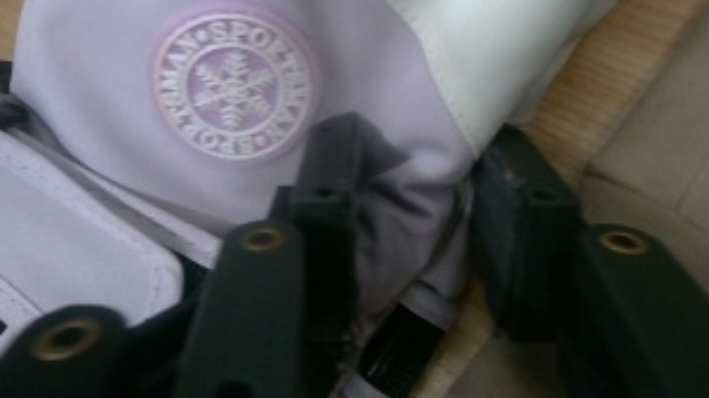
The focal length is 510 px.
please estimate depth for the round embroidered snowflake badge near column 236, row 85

From the viewpoint of this photo, the round embroidered snowflake badge near column 236, row 85 is 0.093 m away.

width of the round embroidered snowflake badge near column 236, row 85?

The real-world width of the round embroidered snowflake badge near column 236, row 85 is close to 0.029 m.

